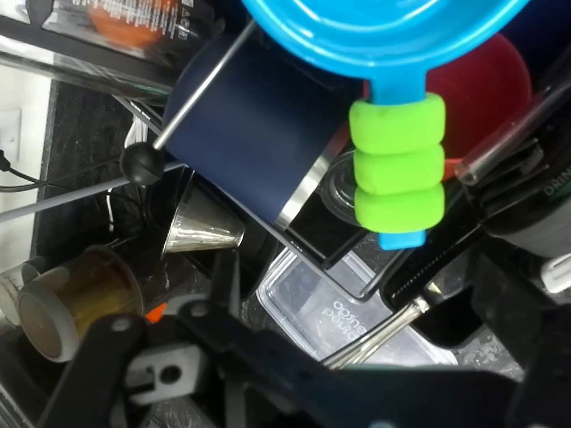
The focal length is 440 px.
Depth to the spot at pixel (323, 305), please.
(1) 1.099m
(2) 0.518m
2
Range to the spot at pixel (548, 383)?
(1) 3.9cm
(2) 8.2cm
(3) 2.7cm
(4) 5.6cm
2
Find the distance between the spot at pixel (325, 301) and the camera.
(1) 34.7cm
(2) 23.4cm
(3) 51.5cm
3
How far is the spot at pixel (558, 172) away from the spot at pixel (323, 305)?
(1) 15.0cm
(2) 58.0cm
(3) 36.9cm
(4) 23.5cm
3
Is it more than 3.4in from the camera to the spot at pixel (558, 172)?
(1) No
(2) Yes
2
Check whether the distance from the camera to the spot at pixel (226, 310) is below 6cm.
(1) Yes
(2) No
2
